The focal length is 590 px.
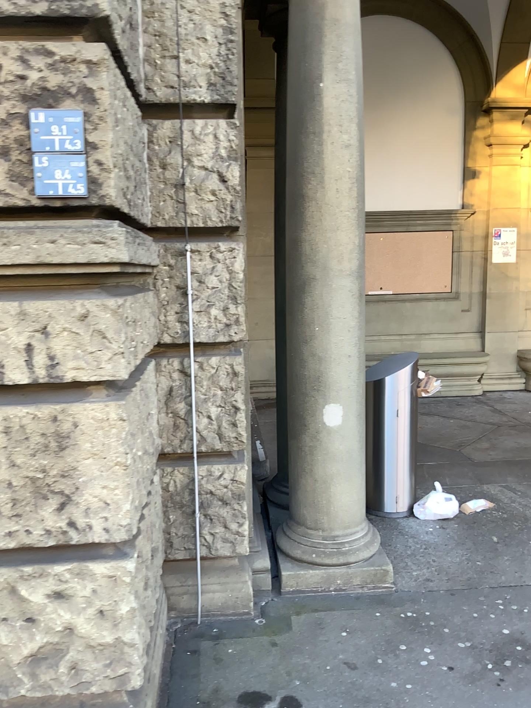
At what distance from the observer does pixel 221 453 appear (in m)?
2.69

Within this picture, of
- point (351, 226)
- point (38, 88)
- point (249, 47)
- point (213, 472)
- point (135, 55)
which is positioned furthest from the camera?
point (249, 47)

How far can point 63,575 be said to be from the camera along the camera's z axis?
183 cm

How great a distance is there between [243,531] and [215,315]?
1.02 meters

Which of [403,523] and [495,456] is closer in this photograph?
[403,523]

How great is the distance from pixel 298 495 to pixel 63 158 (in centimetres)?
206

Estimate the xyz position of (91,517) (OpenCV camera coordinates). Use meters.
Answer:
(-0.53, 0.52, 1.80)

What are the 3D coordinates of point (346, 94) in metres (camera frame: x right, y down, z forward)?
(0.39, -1.20, 2.79)

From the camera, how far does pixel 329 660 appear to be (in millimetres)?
2438

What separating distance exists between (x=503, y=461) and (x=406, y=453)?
129cm

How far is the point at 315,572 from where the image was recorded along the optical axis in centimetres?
300

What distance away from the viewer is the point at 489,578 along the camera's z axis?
3.03m

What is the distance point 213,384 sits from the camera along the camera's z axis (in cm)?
263

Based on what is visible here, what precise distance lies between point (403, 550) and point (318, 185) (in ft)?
6.82

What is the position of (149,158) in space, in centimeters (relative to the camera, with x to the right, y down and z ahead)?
(-47, -77, 240)

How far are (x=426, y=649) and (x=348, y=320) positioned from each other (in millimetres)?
1505

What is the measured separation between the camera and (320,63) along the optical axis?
2.74 m

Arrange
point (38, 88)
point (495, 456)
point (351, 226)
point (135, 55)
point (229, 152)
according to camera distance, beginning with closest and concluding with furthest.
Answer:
1. point (38, 88)
2. point (135, 55)
3. point (229, 152)
4. point (351, 226)
5. point (495, 456)

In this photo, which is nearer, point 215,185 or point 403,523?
point 215,185

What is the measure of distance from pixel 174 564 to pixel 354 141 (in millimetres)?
2204

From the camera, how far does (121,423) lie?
179cm

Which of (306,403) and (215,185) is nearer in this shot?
(215,185)

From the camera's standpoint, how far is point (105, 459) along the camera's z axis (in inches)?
70.0
